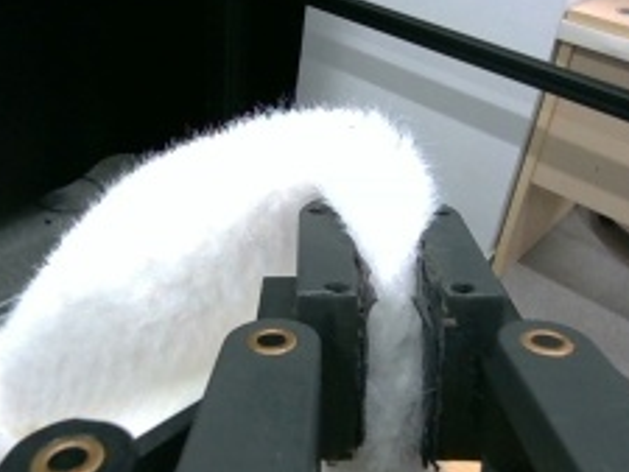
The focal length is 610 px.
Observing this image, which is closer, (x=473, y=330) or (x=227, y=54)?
(x=473, y=330)

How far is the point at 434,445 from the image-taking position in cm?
8.5

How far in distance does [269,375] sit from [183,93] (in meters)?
1.91

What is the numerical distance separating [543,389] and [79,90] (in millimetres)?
1738

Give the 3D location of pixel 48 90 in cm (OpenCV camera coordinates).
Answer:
(-68.5, -37.6, 155.6)

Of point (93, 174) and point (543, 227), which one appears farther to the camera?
point (93, 174)

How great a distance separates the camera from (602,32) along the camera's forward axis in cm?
114.6

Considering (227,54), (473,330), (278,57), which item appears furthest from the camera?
(278,57)

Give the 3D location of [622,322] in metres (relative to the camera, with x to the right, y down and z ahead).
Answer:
(0.774, 0.217, 1.524)

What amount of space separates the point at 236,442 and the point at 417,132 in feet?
5.15

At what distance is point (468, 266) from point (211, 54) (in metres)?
1.47

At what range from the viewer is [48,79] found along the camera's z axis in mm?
1539

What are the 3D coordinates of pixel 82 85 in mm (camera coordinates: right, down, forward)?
(-621, -405, 1614)

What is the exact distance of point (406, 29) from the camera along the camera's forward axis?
1119 millimetres

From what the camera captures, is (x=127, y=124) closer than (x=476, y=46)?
No

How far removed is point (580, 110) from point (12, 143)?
1.38m

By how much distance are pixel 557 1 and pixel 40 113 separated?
1.27 m

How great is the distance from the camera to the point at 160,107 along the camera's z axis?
6.036 feet

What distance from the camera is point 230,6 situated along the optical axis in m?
1.36

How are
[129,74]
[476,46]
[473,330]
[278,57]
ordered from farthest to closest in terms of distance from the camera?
1. [129,74]
2. [278,57]
3. [476,46]
4. [473,330]

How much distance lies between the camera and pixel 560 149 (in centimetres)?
136.3

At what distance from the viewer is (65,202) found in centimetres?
182.7

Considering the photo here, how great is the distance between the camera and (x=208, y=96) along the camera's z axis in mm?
1538
